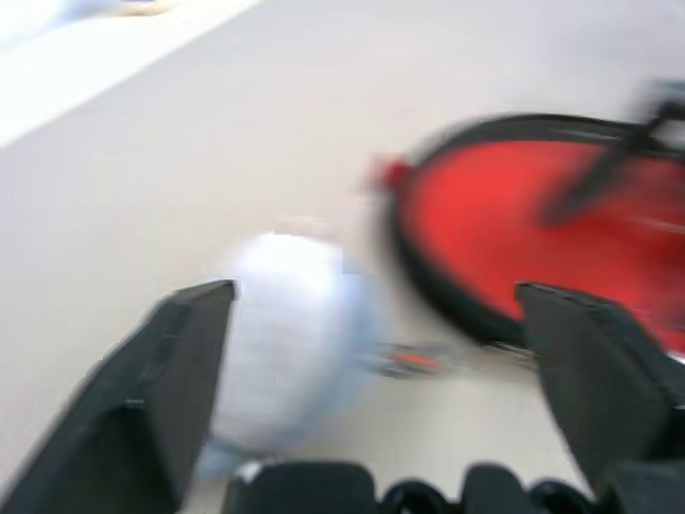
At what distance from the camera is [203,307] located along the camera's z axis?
0.082m

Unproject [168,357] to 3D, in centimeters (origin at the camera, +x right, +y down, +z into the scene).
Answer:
(-2.8, 1.6, 6.7)

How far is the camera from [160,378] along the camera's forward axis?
64 mm

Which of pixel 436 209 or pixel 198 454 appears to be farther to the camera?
pixel 436 209

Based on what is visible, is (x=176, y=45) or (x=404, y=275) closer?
(x=404, y=275)

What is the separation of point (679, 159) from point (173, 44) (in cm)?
48.4

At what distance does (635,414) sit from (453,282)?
131mm

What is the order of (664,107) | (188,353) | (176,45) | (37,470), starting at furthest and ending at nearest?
(176,45) → (664,107) → (188,353) → (37,470)

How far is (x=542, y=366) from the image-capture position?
0.301ft

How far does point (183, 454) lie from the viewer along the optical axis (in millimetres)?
70

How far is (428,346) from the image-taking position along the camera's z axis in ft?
0.620

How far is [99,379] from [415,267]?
6.32 inches

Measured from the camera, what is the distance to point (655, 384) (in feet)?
0.198

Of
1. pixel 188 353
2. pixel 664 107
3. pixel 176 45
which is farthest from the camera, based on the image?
pixel 176 45

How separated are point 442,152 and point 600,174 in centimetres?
9.0

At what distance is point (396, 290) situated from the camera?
21.1 centimetres

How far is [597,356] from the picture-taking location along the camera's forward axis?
71mm

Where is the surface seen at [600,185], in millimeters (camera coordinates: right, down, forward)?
(132, -38, 213)

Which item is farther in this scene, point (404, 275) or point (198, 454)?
point (404, 275)

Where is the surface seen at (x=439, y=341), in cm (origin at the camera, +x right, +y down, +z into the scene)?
(4.3, 3.7, 19.0)

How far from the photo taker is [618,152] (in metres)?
0.211

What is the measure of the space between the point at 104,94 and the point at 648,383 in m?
0.470
